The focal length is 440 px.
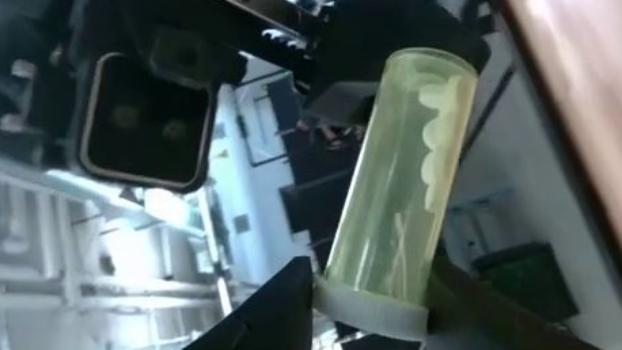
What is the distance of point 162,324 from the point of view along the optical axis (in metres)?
3.395

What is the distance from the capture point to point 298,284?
8.7 cm

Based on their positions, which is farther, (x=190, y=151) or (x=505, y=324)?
(x=190, y=151)

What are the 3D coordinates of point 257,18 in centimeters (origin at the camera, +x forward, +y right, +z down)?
(16.1, -1.9, -5.6)

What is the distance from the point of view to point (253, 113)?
4061mm

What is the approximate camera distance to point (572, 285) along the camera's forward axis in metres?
2.594

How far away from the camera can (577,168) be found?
0.513 meters

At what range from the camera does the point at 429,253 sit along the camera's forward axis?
94 mm

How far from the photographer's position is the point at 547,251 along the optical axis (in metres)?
2.763

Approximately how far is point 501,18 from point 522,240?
3.019 m

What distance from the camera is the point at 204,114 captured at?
0.179 metres

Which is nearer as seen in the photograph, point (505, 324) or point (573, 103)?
point (505, 324)

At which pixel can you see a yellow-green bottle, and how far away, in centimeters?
(406, 177), 9.6 centimeters

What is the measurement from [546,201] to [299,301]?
2926mm

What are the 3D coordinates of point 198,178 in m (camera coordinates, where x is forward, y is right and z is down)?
(0.178, -0.045, 0.002)

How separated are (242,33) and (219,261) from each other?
12.777 feet

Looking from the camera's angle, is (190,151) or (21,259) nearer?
(190,151)
